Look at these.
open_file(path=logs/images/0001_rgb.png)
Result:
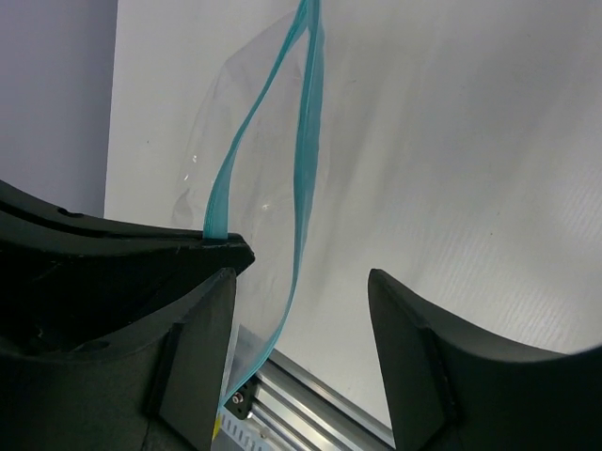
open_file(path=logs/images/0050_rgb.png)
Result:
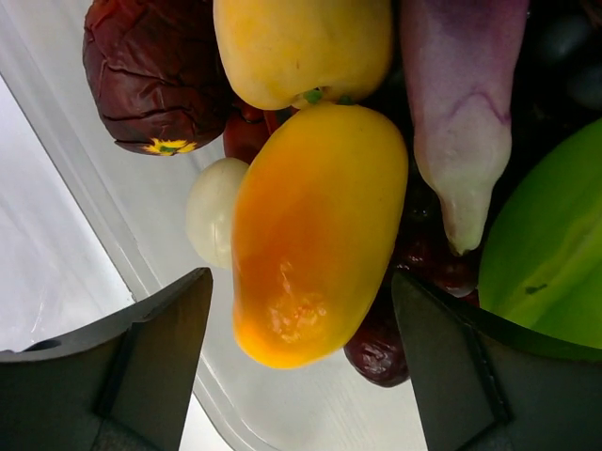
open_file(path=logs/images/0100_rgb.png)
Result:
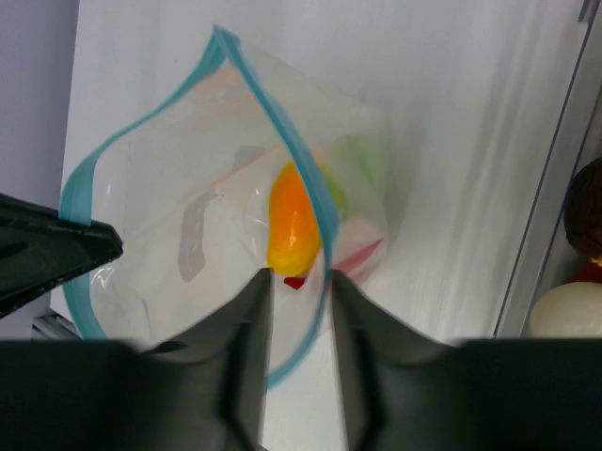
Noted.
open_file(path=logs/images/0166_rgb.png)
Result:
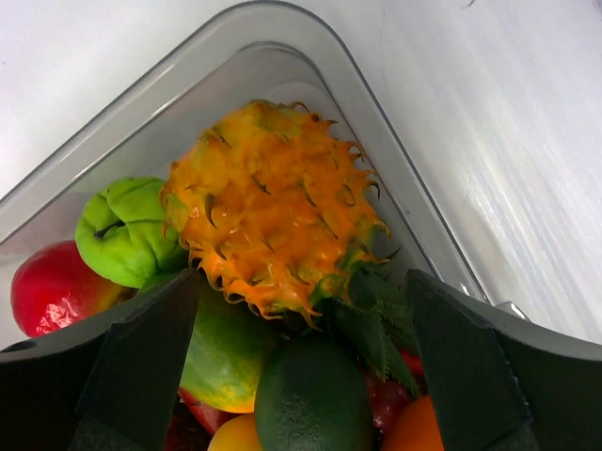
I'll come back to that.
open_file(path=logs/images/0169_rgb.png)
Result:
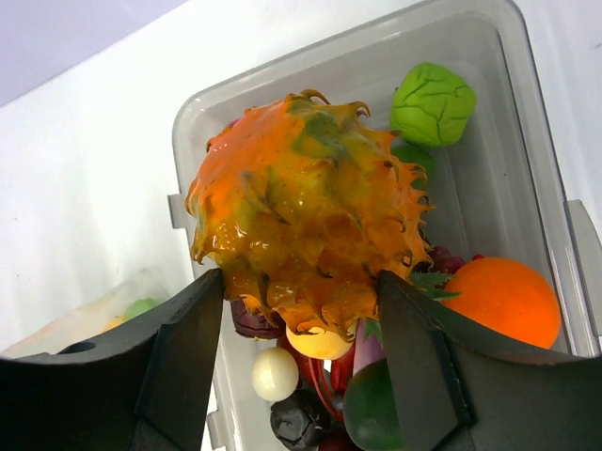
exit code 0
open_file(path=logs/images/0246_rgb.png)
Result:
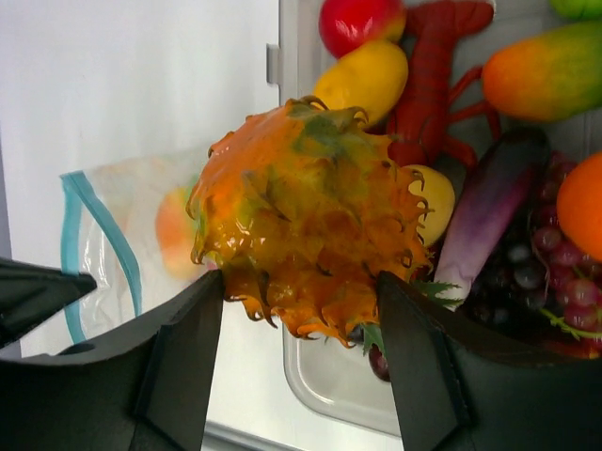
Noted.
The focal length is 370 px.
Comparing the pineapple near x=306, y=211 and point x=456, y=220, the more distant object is point x=456, y=220.
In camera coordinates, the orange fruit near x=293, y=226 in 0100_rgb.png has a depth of 12.4 inches.
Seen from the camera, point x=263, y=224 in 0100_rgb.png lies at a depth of 15.9 inches.
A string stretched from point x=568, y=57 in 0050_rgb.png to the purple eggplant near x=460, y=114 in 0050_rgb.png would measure 1.8 inches.
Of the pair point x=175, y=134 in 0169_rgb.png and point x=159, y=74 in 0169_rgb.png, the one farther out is point x=159, y=74 in 0169_rgb.png.
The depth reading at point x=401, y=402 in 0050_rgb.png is 10.4 inches.
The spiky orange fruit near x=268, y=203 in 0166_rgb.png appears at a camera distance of 6.0 inches.
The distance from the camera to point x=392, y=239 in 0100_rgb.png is 13.2 inches.
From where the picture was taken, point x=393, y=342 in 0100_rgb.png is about 3.0 inches away.
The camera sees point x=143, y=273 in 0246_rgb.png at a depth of 21.9 inches.
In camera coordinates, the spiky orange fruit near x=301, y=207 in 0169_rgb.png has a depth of 5.2 inches.
